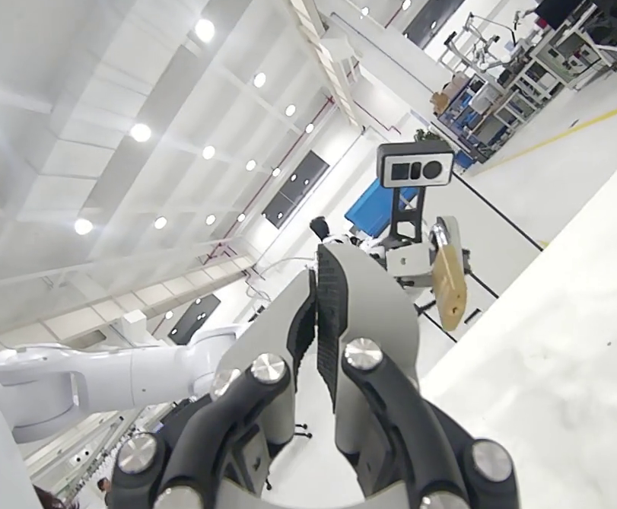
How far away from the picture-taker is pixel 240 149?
559.6 cm

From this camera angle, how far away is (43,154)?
9.602 ft

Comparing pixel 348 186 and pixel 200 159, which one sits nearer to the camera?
pixel 200 159

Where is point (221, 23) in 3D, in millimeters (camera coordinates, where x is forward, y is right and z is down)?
(3601, -860, -2294)

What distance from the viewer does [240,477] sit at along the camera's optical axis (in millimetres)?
73

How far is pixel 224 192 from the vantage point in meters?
5.986

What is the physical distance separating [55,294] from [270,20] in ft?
13.571

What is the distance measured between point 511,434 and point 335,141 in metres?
6.185

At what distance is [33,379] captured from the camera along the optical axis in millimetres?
437

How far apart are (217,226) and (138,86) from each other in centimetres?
336.6

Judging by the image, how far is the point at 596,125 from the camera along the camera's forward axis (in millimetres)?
3145

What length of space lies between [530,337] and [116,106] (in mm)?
3611

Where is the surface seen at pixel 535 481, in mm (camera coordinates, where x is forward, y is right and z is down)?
(305, 200, 199)

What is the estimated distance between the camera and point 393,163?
12.90 inches

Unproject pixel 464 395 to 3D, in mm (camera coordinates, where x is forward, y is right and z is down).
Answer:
(509, 222, 199)

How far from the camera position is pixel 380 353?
0.280ft

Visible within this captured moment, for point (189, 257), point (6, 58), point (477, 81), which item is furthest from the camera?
point (189, 257)

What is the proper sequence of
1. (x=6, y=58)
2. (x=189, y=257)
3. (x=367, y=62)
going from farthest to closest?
(x=189, y=257)
(x=367, y=62)
(x=6, y=58)

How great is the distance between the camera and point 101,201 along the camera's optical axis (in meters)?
3.925

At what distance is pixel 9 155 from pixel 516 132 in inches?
244.40

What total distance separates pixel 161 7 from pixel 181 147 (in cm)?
175.3

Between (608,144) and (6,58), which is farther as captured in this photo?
(608,144)
